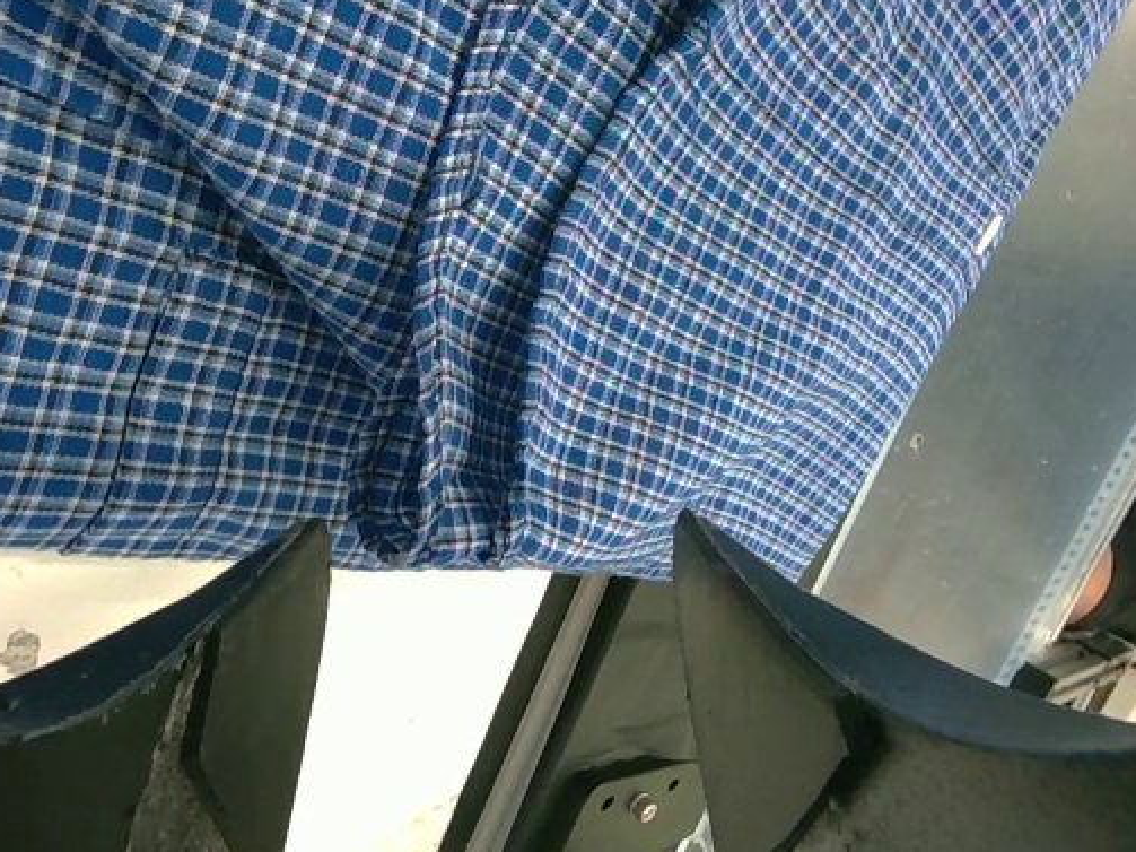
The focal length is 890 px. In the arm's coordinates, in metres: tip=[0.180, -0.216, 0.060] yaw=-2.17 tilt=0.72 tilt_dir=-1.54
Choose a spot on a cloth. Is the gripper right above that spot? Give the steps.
Cloth: pixel (466, 222)
Spot straight below the gripper: (458, 507)
Error right in the picture ~ 0.013 m
Error up in the picture ~ 0.046 m
Picture right, in the arm's axes = (cos(yaw), sin(yaw)) = (cos(-2.17), sin(-2.17)) = (-0.564, -0.826)
Picture up, in the arm's axes = (-sin(yaw), cos(yaw)) = (0.826, -0.564)
Move = error right * picture right + error up * picture up = 0.013 * (-0.564, -0.826) + 0.046 * (0.826, -0.564) = (0.031, -0.037) m
Target = tip + move = (0.180, -0.216) + (0.031, -0.037) = (0.211, -0.253) m
Length of the move = sqrt(0.031**2 + (-0.037)**2) = 0.048 m
Lined up (within 0.02 m)? 0.048 >= 0.02, so no
